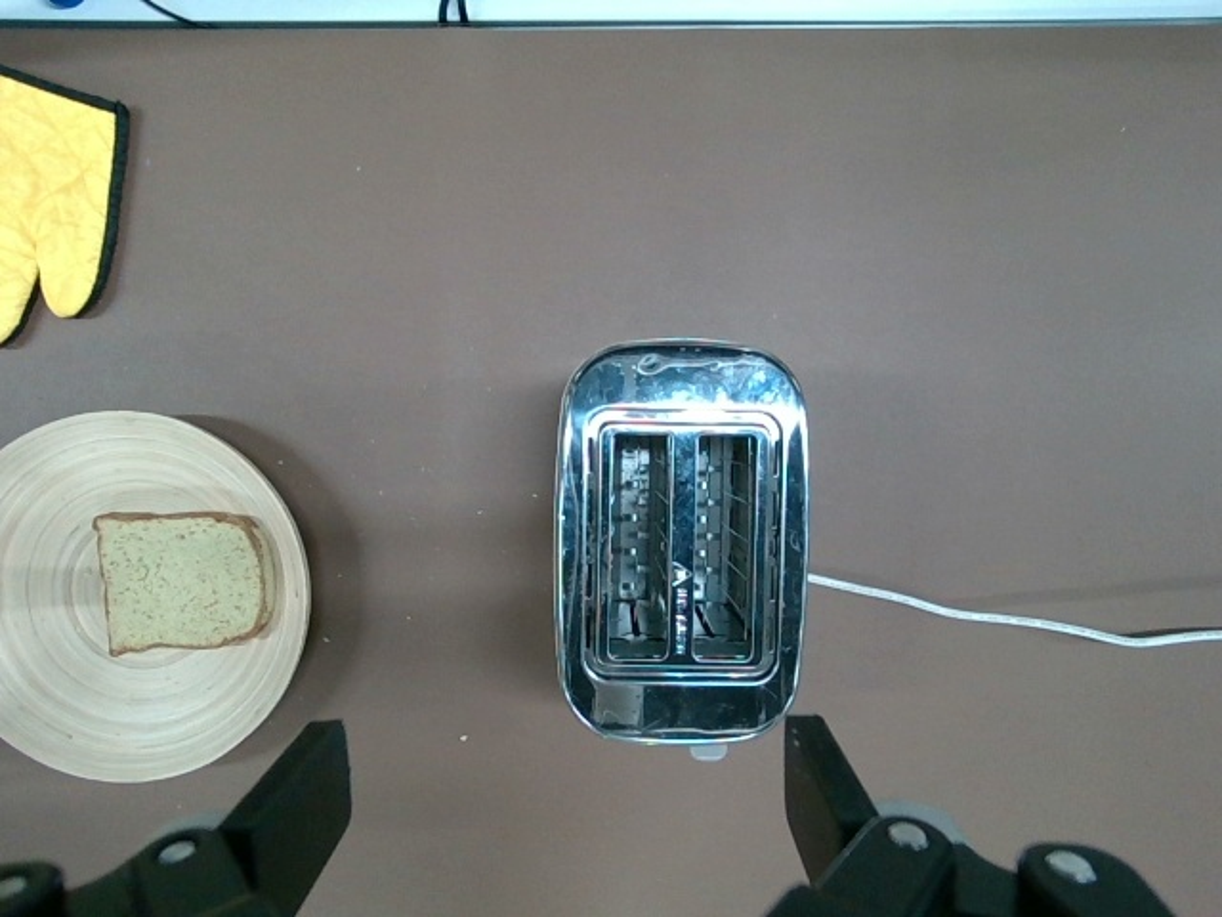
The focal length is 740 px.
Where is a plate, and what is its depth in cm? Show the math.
Location: (149, 715)
Opposite edges: (154, 415), (154, 778)
Apparent size = 778 - 415 = 363 px
Actual size ~ 30.1 cm
Depth = focal length * actual size / apparent size = 740 * 30.1 / 363 = 61.4 cm
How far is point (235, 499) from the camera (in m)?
0.60
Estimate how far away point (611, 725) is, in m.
0.46
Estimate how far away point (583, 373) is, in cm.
45.0
